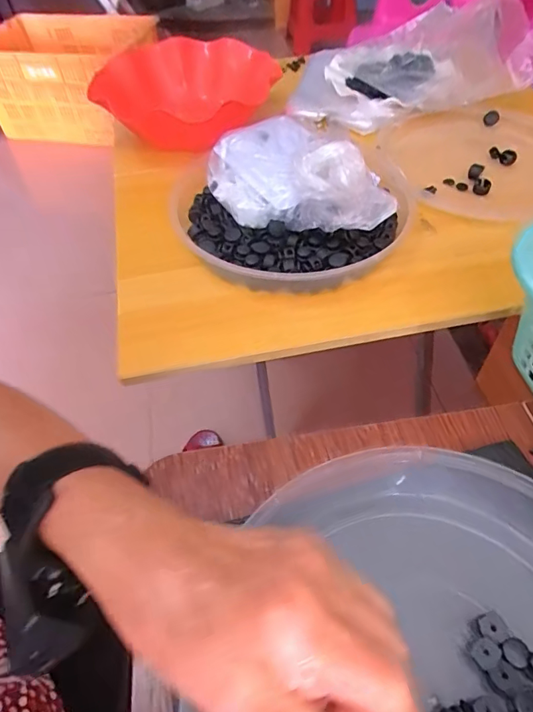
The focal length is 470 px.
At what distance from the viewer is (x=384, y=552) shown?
27.8cm

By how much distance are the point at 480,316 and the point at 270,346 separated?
186 mm

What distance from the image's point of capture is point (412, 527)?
0.938ft

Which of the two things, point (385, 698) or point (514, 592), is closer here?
point (385, 698)

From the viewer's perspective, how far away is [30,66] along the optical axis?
1.453 m

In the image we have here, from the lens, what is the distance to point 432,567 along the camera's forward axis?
274 mm

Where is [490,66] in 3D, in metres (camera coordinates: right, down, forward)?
(0.280, -0.363, 0.582)

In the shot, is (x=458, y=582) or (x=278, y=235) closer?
(x=458, y=582)

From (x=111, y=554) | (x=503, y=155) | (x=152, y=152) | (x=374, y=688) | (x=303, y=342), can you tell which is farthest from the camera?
(x=152, y=152)

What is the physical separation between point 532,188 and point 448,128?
141 mm

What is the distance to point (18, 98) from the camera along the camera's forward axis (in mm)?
1586

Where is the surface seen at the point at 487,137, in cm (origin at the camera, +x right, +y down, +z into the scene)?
(28.2, -27.9, 59.6)

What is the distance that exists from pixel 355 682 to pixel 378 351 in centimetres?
88.4

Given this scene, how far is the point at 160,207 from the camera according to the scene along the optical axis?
55.7cm

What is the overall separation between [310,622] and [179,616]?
0.047 meters

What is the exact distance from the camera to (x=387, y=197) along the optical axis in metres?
0.413

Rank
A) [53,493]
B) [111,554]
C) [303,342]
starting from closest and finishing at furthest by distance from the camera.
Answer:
[111,554]
[53,493]
[303,342]

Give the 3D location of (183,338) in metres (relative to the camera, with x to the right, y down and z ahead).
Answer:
(-0.074, -0.016, 0.413)

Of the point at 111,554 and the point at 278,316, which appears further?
the point at 278,316

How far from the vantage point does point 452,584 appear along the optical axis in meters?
0.269

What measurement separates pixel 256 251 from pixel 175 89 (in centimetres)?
38.3

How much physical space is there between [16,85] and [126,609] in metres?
1.860

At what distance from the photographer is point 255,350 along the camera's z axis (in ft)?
1.249
